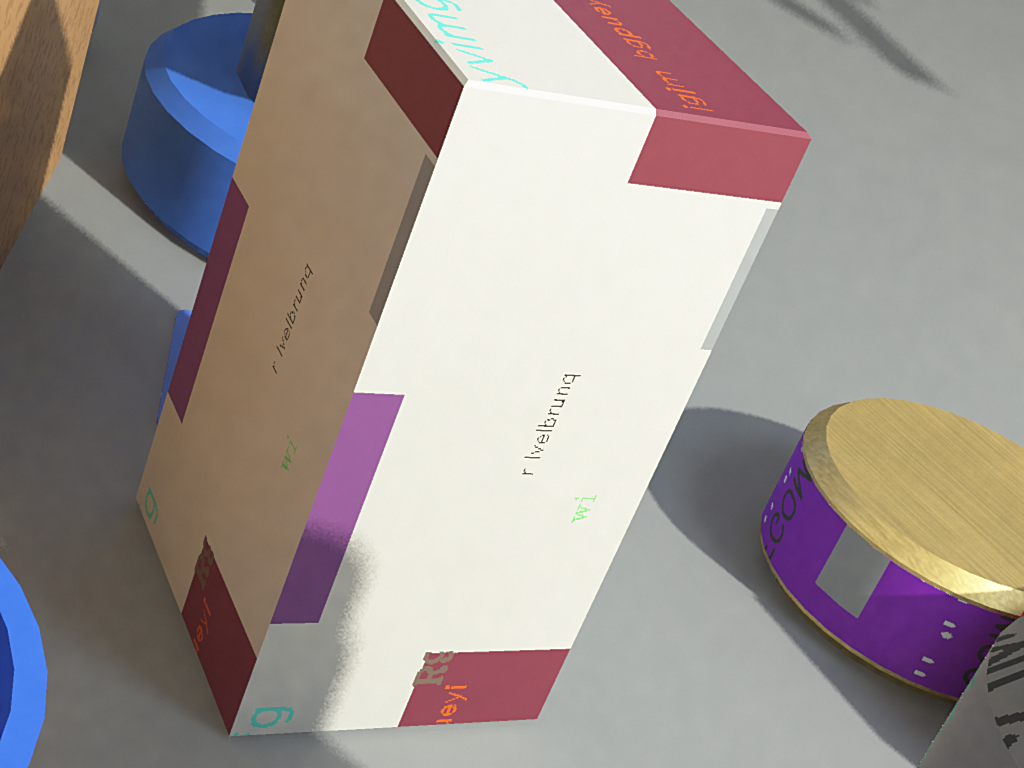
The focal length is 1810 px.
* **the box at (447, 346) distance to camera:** 298 millimeters
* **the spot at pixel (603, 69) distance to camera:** 294 millimeters
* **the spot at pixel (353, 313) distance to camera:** 297 millimeters
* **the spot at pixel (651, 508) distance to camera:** 452 millimeters
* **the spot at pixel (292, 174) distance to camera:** 321 millimeters
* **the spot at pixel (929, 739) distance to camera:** 410 millimeters
